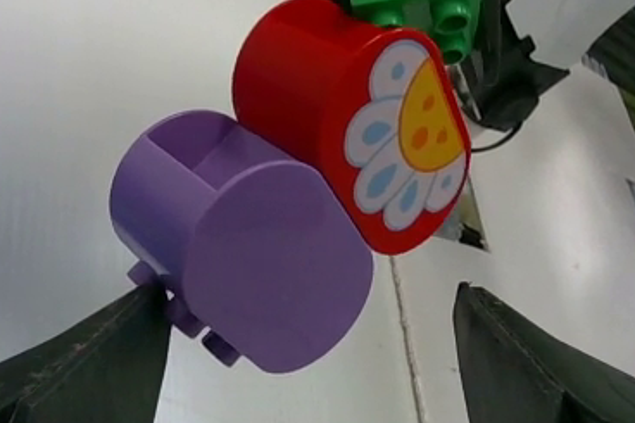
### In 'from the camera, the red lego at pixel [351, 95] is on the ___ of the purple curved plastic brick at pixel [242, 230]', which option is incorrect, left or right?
left

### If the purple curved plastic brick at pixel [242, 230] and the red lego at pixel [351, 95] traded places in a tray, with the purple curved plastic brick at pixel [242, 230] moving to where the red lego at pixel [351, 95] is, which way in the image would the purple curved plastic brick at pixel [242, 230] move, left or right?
right

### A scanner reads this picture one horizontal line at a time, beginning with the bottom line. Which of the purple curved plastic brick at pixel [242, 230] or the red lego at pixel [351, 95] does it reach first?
the purple curved plastic brick

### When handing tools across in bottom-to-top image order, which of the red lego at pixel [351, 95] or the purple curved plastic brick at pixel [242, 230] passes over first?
the purple curved plastic brick

